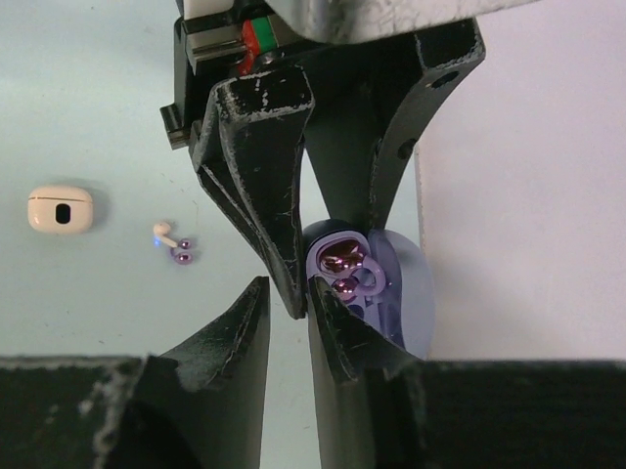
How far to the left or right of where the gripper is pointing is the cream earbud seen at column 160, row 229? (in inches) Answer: Left 5.4 inches
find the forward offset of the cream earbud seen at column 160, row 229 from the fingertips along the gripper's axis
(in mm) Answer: Approx. 207 millimetres
